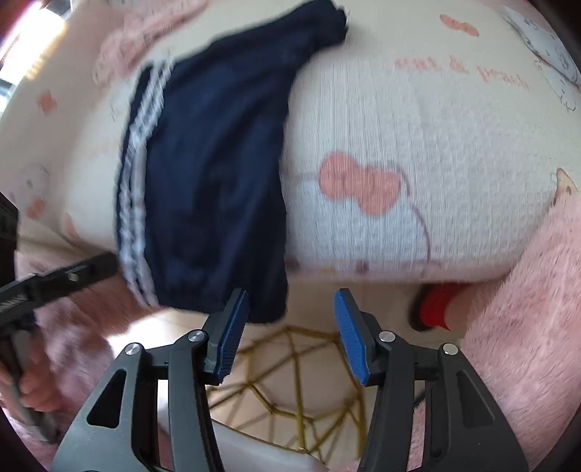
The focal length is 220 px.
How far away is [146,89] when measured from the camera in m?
0.16

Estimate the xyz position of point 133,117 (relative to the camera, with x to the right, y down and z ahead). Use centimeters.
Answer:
(-15.4, -12.4, 15.7)

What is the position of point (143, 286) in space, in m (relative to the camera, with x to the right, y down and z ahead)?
(-0.112, 0.034, 0.144)

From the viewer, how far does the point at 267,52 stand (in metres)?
0.12

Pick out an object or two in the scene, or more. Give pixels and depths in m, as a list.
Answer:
- blanket (418, 153): 0.101 m
- trousers (211, 174): 0.121 m

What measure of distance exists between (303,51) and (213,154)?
0.10 metres

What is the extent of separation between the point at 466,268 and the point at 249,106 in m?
0.16

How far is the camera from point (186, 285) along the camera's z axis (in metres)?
0.13

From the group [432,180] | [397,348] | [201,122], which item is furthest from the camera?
[201,122]

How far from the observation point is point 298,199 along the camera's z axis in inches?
4.62

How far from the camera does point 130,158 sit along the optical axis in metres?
0.15

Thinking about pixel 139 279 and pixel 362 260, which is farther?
pixel 139 279

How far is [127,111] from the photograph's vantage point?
17.7cm

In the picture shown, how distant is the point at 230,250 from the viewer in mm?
120

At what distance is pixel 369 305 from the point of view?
478mm

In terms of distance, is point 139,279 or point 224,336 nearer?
point 224,336

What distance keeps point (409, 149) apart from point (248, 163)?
0.09 metres

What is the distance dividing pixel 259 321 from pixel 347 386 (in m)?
0.58
